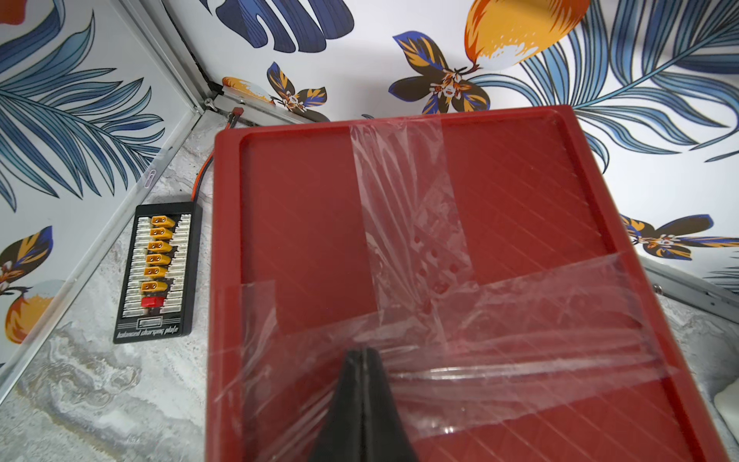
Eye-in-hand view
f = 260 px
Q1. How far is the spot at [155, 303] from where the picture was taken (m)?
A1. ~0.271 m.

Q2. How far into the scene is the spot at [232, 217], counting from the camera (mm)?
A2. ~108 mm.

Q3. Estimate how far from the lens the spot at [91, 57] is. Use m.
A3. ~0.271 m.

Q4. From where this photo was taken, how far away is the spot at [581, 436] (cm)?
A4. ~9.5 cm.

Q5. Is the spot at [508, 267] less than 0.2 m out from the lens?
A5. Yep.

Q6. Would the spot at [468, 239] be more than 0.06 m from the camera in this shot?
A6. Yep.

